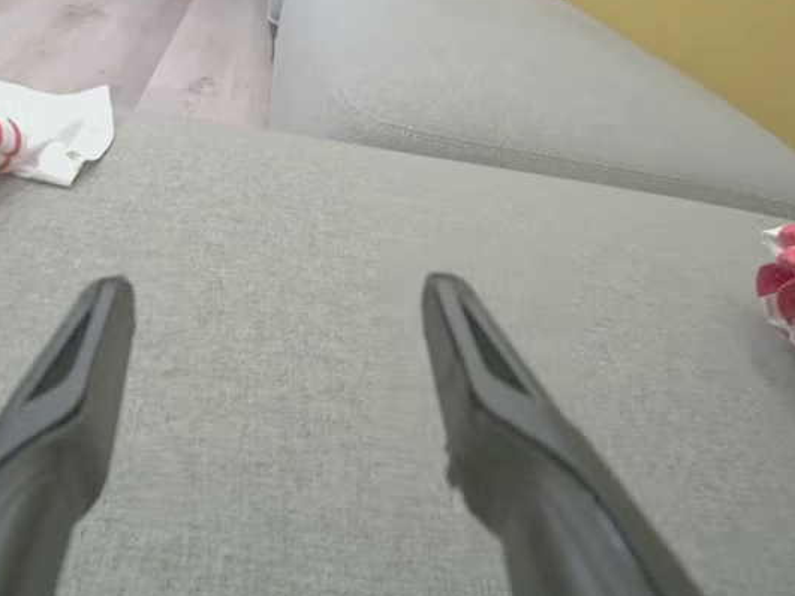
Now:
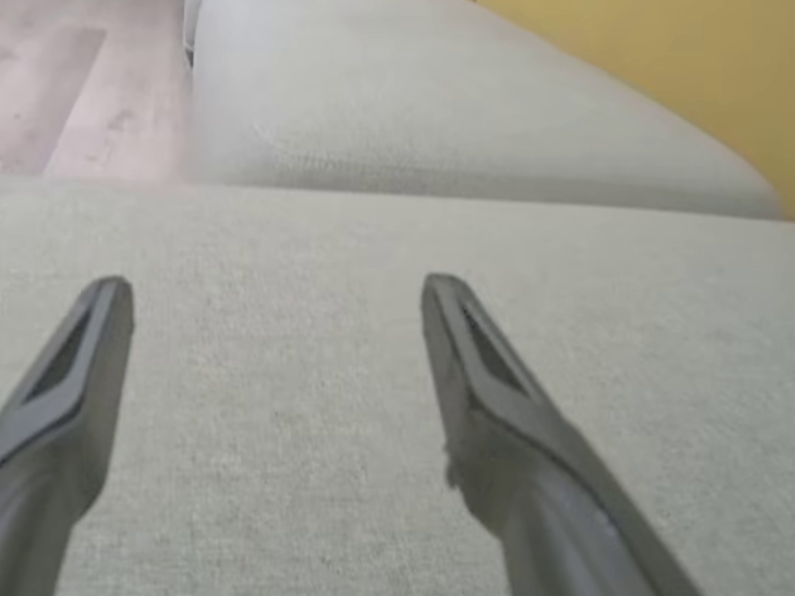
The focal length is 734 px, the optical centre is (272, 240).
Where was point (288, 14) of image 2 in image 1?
out of view
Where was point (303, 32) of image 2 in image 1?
[394, 10]
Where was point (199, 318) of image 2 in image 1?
[307, 236]
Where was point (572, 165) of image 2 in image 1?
[650, 160]
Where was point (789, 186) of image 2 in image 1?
out of view
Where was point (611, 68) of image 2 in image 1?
[697, 76]
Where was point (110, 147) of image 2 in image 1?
[188, 109]
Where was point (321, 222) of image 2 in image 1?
[413, 174]
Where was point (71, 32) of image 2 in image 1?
out of view
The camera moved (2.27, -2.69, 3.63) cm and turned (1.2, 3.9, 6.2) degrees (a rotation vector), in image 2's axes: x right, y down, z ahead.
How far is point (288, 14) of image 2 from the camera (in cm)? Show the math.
Match in image 1: out of view, so can't triangulate
Depth ≈ 101.8 cm
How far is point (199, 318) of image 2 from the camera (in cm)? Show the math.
Match in image 1: (307, 236)
Lens distortion: small
Corrected for the turn = (307, 236) rotated by (-1.2, -3.9, -6.2) degrees = (257, 250)
Shift in y = 250 - 318 = -68 px
Pixels from centre = 250 - 240 = 10 px
Depth = (focal length * move down - pixels from centre * move ahead) / shift = (734 * (-2.69) - 10 * 3.63) / (-68) = (-1974.46 - 36.3) / (-68) = -2010.76 / (-68) = 29.6 cm
